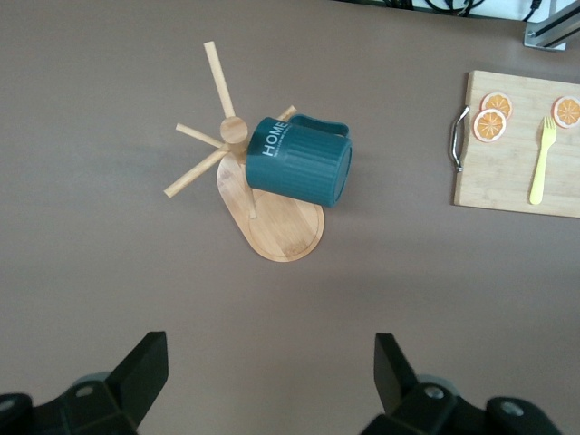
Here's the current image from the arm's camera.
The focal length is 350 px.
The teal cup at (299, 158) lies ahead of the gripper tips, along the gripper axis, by 194 mm.
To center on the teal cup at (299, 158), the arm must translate right.
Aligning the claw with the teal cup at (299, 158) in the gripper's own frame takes 17 mm right and 108 mm up.
